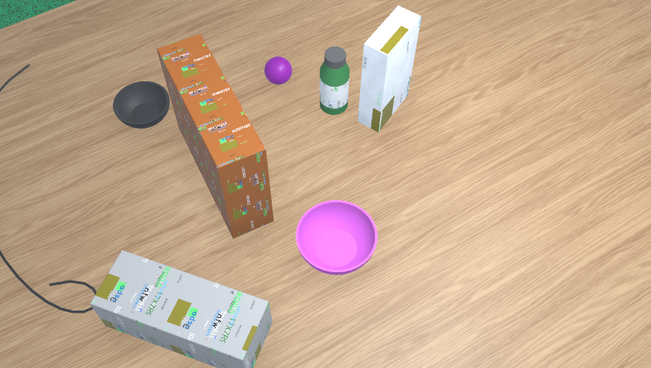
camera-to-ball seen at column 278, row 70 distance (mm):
1000
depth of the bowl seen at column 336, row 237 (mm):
887
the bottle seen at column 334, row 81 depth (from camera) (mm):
941
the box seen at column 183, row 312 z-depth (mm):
759
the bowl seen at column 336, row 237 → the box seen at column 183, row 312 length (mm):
228
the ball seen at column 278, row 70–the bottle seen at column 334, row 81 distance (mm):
104
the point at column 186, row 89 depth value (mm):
810
